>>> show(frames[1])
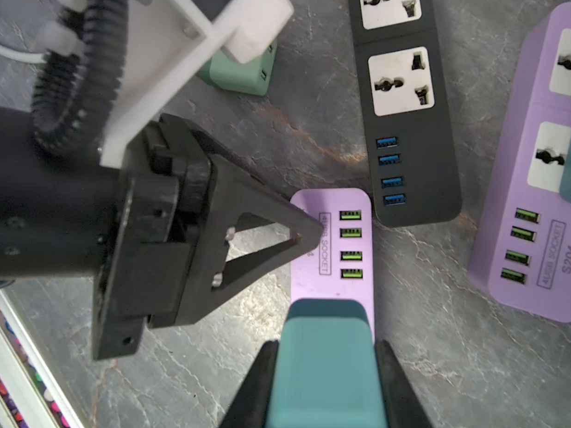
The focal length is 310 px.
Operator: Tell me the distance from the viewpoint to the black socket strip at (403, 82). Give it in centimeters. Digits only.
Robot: 17.2
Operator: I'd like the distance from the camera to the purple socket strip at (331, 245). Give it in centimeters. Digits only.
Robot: 18.3
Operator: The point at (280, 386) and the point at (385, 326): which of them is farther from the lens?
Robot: point at (385, 326)
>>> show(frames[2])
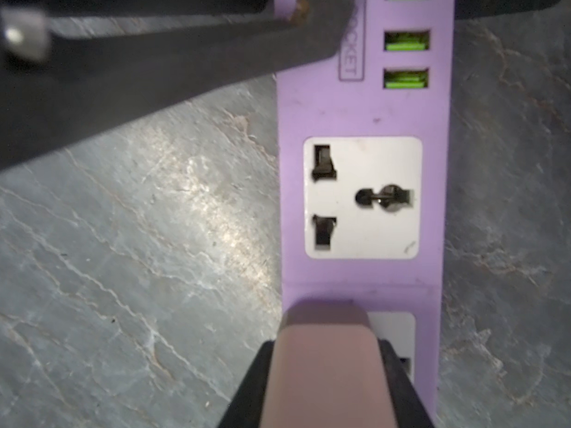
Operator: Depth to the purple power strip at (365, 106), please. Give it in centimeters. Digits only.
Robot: 8.3
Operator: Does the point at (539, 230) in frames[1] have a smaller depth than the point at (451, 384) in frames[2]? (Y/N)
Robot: N
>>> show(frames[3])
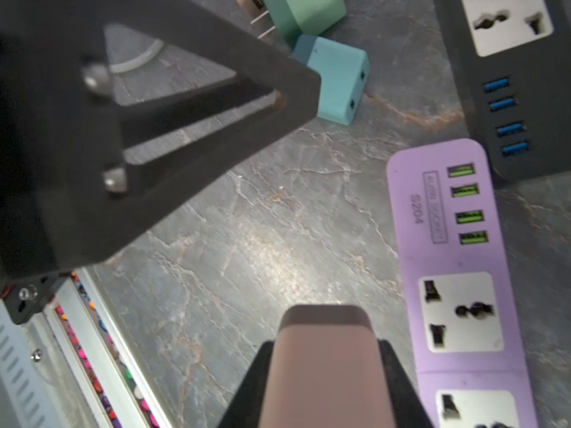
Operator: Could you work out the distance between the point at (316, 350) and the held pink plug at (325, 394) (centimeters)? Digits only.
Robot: 1.1
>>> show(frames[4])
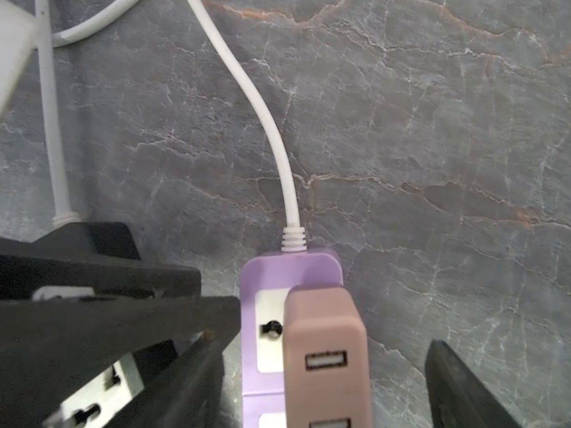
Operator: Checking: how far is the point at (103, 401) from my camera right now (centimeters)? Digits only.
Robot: 16.2
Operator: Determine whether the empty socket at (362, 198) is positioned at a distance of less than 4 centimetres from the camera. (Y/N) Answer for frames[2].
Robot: N
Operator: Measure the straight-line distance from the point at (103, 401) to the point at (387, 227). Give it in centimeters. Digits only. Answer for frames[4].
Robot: 15.7
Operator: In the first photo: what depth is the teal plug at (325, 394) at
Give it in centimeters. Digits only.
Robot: 7.2
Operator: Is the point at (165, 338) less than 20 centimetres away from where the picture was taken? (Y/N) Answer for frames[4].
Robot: Y
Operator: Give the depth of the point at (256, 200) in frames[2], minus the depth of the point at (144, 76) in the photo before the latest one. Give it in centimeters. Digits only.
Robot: -14.8
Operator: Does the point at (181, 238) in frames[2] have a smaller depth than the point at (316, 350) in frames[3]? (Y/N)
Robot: N
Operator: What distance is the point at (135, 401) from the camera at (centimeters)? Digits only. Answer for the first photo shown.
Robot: 25.6
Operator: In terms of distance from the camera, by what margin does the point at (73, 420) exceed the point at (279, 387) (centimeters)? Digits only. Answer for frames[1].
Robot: 19.6
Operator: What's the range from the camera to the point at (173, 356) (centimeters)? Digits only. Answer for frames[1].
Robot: 24.7
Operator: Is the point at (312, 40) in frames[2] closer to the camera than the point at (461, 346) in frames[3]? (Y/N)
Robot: Y
